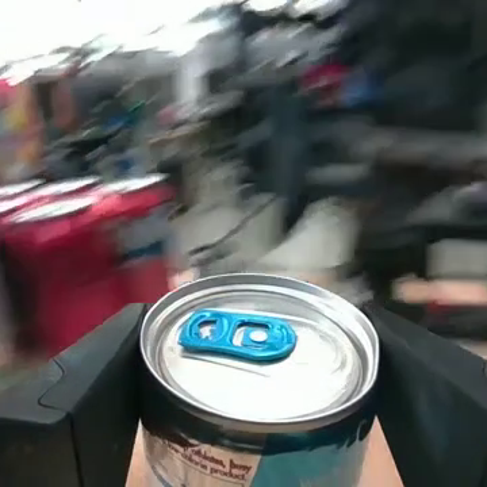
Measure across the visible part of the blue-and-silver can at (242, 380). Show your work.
Physical size: about 4.3 cm
Edges: (144, 380), (375, 380)
Size in the image = 375 - 144 = 231 px
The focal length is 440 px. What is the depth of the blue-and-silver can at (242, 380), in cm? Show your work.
Distance = focal length * physical size / size in the image = 440 * 4.3 / 231 = 8.2 cm
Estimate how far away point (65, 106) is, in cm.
408.9
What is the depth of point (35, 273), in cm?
30.1
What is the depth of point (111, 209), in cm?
35.9
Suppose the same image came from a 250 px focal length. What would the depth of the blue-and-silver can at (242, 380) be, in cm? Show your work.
Distance = focal length * physical size / size in the image = 250 * 4.3 / 231 = 4.7 cm
